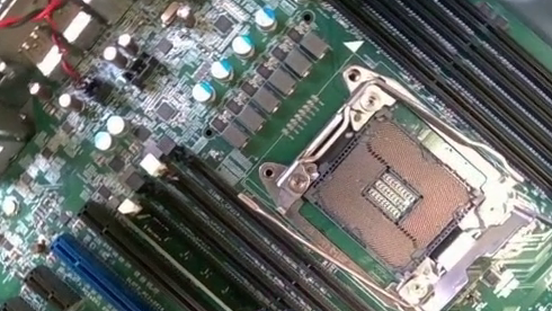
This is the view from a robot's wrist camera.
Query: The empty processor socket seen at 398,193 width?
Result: About 2.3 in.
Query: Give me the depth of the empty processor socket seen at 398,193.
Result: Roughly 7.8 in.
